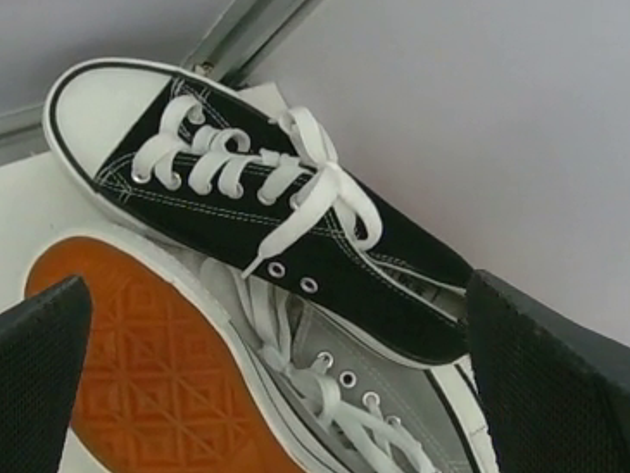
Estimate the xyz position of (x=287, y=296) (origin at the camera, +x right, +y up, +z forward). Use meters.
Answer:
(-0.017, -0.034, 0.395)

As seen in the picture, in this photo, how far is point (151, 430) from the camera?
0.312m

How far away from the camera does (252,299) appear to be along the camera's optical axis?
0.387m

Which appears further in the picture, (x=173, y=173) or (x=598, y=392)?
(x=173, y=173)

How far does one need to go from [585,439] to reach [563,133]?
269 millimetres

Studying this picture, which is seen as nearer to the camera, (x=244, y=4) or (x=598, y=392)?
(x=598, y=392)

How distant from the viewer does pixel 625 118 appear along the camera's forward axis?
312 millimetres

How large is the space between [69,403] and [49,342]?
19 mm

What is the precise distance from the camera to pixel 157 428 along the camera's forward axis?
31.2 centimetres

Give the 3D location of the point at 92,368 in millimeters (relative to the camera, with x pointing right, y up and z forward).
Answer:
(-103, -61, 309)

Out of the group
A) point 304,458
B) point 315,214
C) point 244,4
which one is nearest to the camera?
point 315,214

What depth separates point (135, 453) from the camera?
315 millimetres

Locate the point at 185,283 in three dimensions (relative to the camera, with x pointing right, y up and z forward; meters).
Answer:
(-0.059, -0.021, 0.305)

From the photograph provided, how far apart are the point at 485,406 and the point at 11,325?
0.296 ft

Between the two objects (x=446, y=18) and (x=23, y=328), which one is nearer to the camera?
(x=23, y=328)

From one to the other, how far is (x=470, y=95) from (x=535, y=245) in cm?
8.8

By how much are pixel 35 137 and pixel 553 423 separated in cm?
34.8

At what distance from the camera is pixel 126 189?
1.103ft

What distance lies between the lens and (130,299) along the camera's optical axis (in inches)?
12.02

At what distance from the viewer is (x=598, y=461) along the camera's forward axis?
0.089 m

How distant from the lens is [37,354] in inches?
4.58

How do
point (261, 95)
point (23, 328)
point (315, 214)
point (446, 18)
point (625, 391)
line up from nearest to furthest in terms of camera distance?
point (625, 391)
point (23, 328)
point (315, 214)
point (446, 18)
point (261, 95)

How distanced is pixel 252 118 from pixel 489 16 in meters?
0.129
